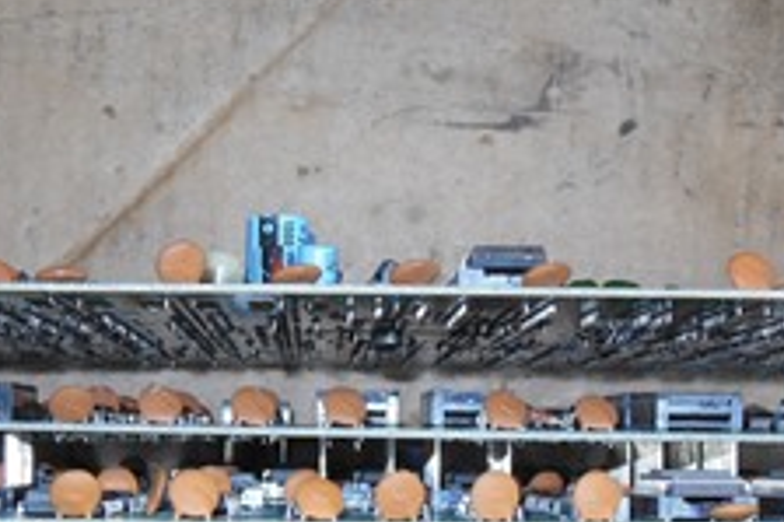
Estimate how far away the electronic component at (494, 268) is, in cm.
36.3
